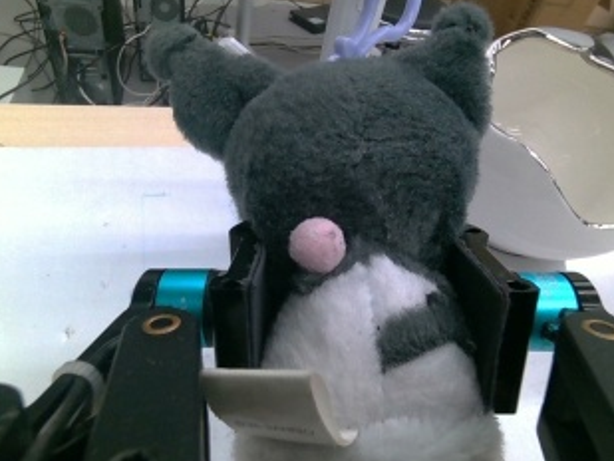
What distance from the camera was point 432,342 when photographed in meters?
0.072

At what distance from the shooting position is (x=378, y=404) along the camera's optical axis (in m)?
0.067

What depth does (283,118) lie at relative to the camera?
3.13 inches

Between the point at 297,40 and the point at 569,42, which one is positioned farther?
the point at 297,40

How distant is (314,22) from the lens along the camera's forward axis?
2015mm

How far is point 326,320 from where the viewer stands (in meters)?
0.073

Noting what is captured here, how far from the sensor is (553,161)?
0.922ft

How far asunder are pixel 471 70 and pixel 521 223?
15.2 cm

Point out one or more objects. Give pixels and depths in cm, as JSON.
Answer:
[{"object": "egg-shaped bowl", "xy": [577, 144], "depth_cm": 27.5}]

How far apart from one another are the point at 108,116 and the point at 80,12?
3.531ft

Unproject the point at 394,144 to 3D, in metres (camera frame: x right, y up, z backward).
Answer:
(0.016, 0.015, -0.077)

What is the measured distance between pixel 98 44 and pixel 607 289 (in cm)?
136.9

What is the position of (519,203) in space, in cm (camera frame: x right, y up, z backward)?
(10.5, 1.3, -21.0)

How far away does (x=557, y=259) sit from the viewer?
0.774 ft

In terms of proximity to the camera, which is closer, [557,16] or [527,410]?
[527,410]

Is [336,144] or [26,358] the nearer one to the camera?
[336,144]

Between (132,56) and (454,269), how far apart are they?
1575 mm

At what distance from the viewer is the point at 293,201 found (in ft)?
0.258
